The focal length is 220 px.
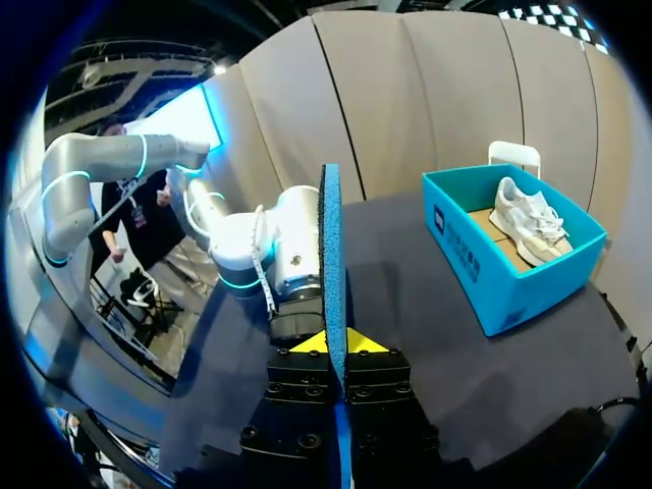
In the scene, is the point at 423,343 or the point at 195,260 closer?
the point at 423,343

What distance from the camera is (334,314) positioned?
0.299ft

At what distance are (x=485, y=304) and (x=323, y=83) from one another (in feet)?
4.802

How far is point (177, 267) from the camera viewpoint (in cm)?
103.8

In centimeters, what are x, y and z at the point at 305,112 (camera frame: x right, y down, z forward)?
(-25.1, -97.8, 128.0)

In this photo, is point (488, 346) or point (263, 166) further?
point (263, 166)

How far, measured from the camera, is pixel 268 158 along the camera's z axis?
169.5 centimetres

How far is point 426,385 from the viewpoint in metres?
0.247

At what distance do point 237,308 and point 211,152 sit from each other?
170.1 centimetres

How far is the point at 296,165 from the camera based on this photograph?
1.632 m

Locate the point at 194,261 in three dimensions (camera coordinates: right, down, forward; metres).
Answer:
(-0.917, 0.067, 1.118)

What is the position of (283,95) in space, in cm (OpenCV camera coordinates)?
(-41.7, -114.1, 123.4)

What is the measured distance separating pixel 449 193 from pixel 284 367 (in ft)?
1.847

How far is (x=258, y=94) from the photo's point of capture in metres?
1.295

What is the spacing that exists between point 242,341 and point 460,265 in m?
0.463

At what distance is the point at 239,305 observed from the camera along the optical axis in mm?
486

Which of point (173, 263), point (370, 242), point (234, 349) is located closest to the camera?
point (234, 349)

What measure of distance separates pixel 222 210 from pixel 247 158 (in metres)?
1.547

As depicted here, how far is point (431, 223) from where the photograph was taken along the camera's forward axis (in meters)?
0.495

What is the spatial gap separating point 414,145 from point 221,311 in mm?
1576

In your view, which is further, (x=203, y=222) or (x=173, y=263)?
(x=173, y=263)

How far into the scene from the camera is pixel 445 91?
1.104m

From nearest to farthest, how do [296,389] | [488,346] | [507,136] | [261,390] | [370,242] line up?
[296,389], [488,346], [261,390], [370,242], [507,136]
